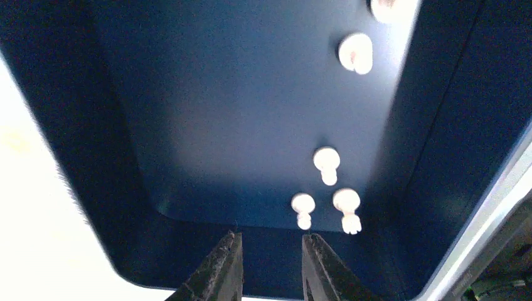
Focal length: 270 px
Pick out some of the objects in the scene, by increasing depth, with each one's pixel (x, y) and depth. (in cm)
- white plastic plug: [326, 160]; 16.8 cm
- dark blue tray: [175, 126]; 17.0 cm
- white plastic plug: [346, 200]; 18.4 cm
- white plastic plug: [303, 204]; 18.9 cm

